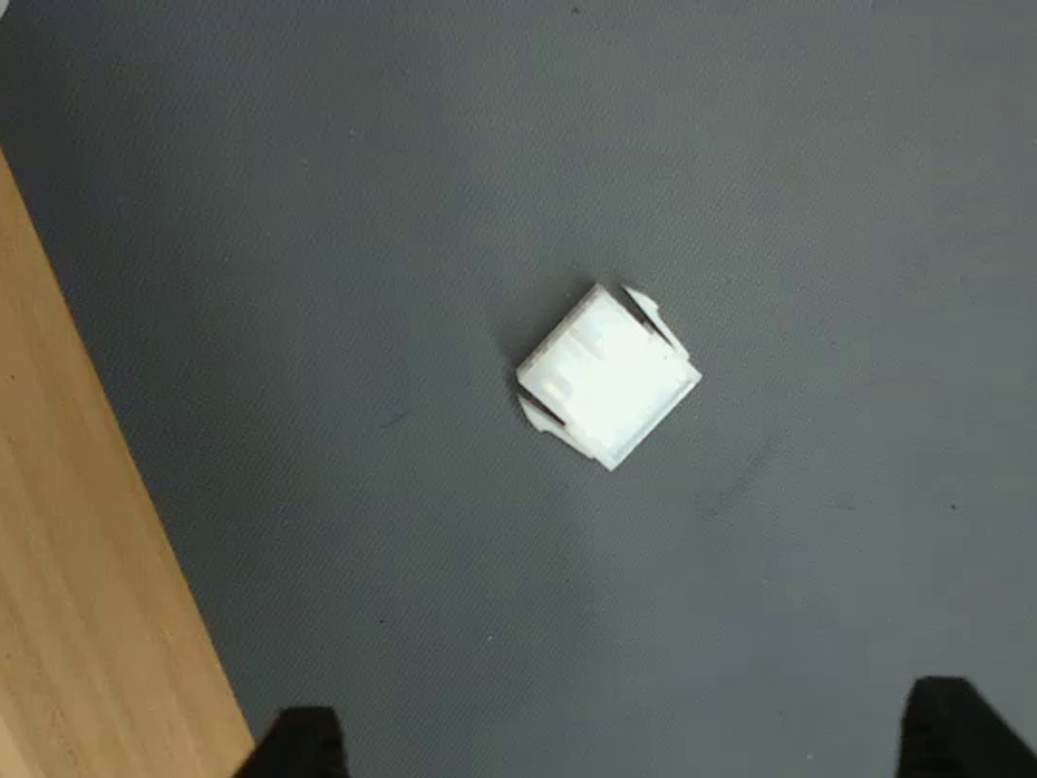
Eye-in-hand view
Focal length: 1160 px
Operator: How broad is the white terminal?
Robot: A gripper closing on the white terminal needs an opening of about 2.9 cm.
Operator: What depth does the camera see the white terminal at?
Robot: The distance from the camera to the white terminal is 21.2 cm.
